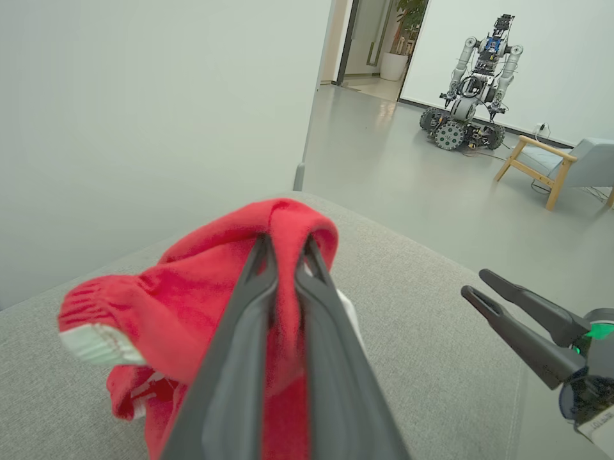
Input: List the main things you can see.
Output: red and white cloth, two grippers, grey surface, wheeled robot, armchair, potted plant
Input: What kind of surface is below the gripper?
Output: It is a plain, speckled grey surface.
Input: Does the surface at (433,38) sit beyond the 1.5 m mark from the camera? Return JSON.
Output: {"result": true}
Input: Which is nearer to the camera, would you say: the surface at (162,204) or the chair at (575,167)? Return JSON.
Output: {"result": "surface at (162,204)"}
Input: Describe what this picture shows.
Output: A gripper holds a bunched-up red and white cloth over a grey surface, with another gripper at the right and a wheeled robot and an armchair in the background.
Input: Which is the far one, the surface at (218,37) or the surface at (426,226)? Return JSON.
Output: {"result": "surface at (426,226)"}
